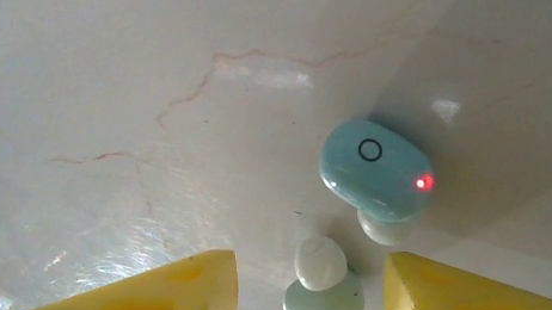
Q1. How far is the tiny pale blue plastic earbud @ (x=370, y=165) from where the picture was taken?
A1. 3.3 inches.

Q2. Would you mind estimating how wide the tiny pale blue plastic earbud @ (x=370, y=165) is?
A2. 0.8 inches.

